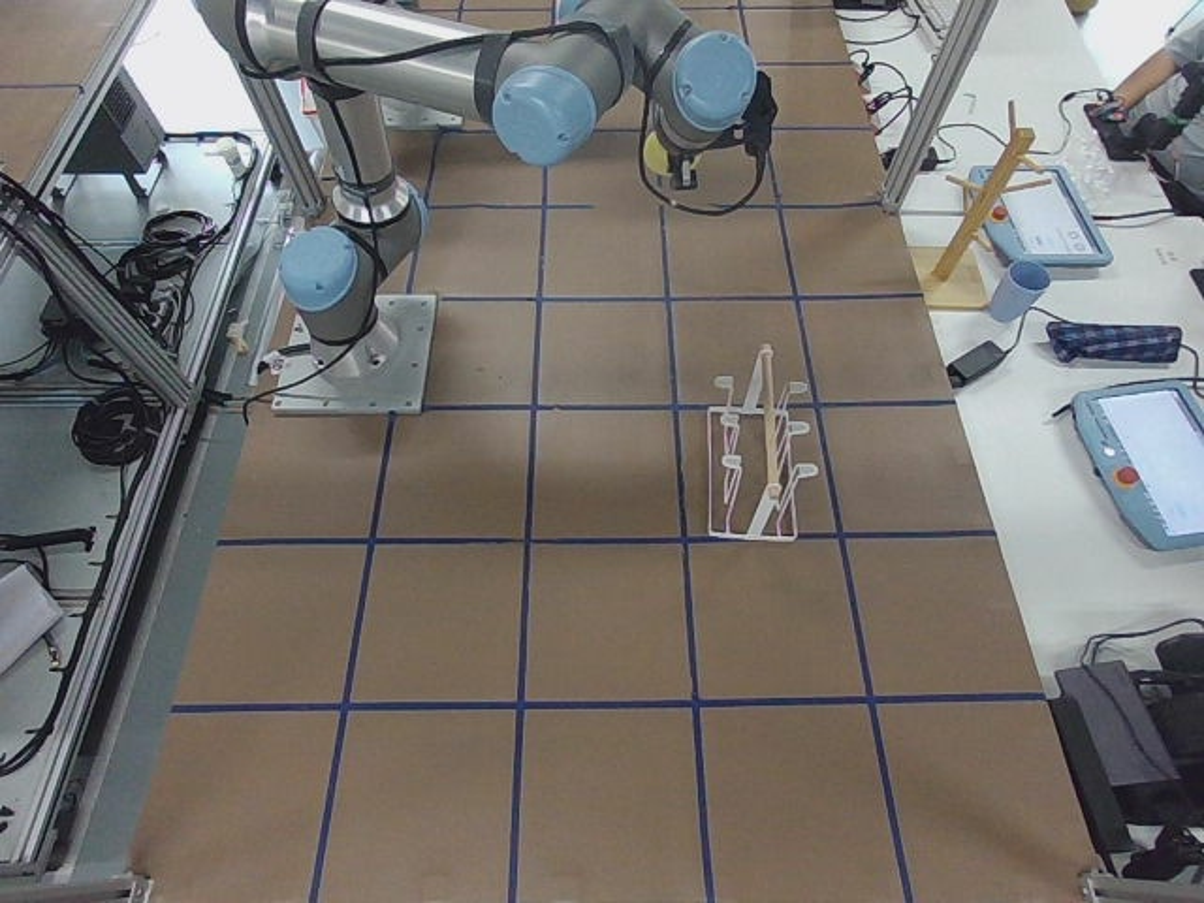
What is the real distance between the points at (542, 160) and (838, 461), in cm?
73.9
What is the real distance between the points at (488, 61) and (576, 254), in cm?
77.5
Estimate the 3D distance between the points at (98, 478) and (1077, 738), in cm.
220.2
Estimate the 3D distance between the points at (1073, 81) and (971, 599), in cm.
150.1
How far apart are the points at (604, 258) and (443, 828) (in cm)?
99.0
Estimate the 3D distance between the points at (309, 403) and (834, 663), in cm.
92.4
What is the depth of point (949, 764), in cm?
90.3
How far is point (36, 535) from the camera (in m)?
1.772
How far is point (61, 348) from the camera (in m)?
2.039
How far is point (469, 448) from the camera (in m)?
1.146
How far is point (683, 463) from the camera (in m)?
1.127
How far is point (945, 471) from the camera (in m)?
1.115
